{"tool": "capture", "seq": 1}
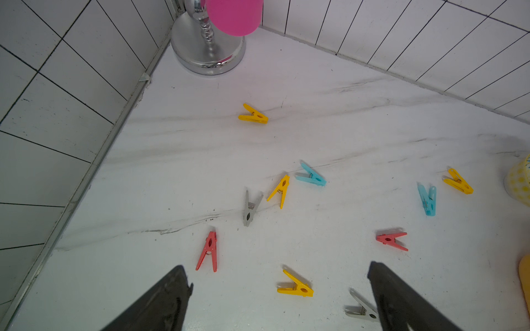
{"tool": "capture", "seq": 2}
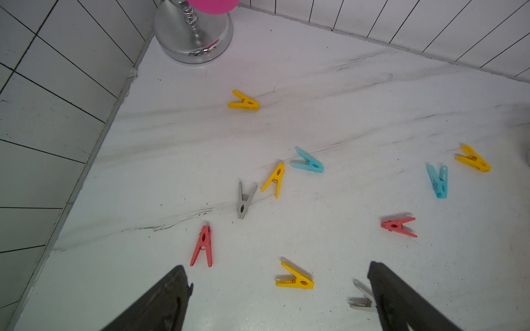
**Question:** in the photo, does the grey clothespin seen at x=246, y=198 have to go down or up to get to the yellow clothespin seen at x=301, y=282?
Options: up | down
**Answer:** down

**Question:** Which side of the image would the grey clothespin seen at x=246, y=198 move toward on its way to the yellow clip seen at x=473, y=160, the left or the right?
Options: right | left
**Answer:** right

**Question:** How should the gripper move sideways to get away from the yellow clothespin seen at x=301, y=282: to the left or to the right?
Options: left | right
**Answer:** left

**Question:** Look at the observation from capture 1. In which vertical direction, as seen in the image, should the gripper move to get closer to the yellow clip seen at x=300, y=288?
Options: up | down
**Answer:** down

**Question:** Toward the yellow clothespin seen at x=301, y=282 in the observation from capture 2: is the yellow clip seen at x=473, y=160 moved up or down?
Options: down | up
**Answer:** down

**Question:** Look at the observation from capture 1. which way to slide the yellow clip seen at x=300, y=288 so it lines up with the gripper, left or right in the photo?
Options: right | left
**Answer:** left

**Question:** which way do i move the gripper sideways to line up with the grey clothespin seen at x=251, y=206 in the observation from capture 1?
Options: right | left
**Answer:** left

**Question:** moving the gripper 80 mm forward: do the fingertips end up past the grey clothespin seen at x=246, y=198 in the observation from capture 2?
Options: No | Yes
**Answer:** No

